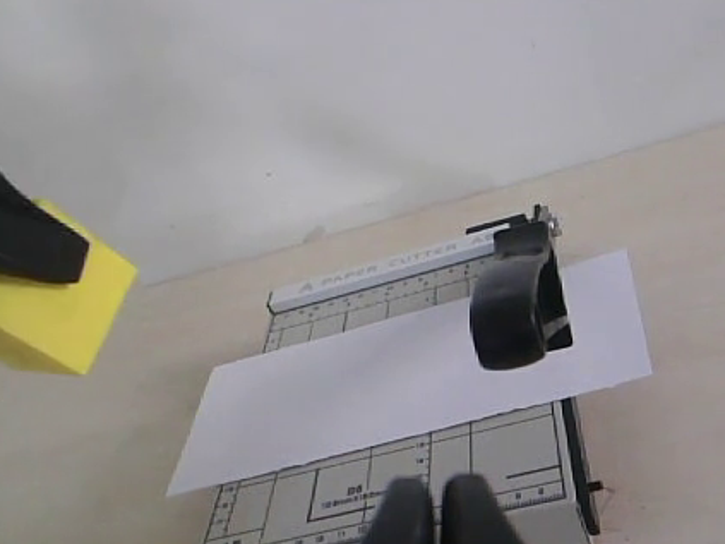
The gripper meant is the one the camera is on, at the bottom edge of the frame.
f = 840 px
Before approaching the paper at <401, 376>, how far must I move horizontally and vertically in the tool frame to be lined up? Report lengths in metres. 0.016 m to the left, 0.116 m down.
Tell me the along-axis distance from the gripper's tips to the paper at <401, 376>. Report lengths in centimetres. 30.4 cm.
